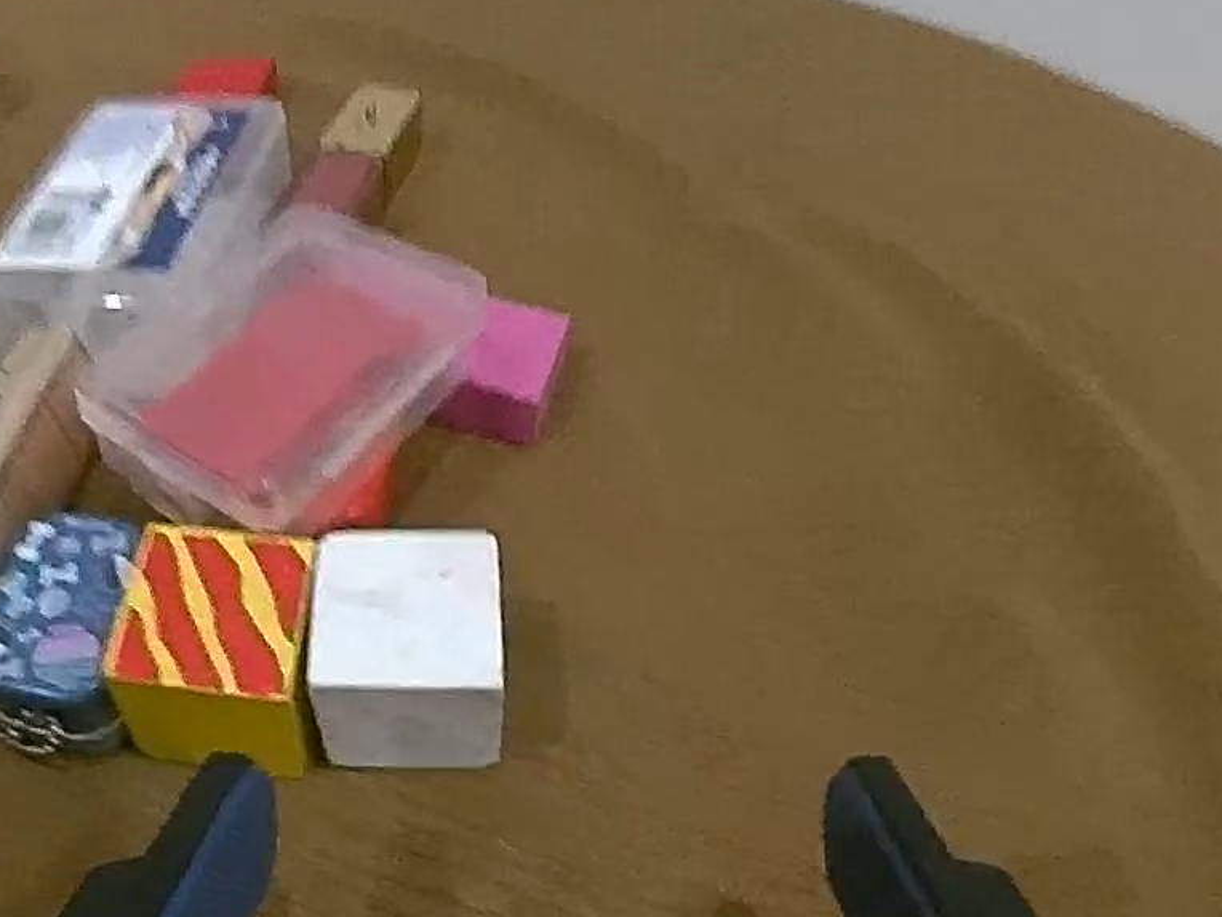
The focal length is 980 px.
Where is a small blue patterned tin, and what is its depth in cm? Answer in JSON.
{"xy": [61, 589], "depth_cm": 17.0}
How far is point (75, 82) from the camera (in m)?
0.324
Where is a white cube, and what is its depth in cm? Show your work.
Pixel: (407, 604)
Opposite edges: (405, 530), (405, 767)
Apparent span = 767 − 530 = 237 px
Physical span ≈ 4.3 cm
Distance = focal length × physical span ÷ apparent span = 980 × 4.3 ÷ 237 = 17.8 cm
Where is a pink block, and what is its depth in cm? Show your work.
Pixel: (514, 365)
Opposite edges: (484, 435), (525, 306)
Apparent span = √((525 − 484)² + (435 − 306)²) = 135 px
Physical span ≈ 3.2 cm
Distance = focal length × physical span ÷ apparent span = 980 × 3.2 ÷ 135 = 23.2 cm
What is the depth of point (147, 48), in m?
0.339
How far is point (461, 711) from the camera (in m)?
0.163
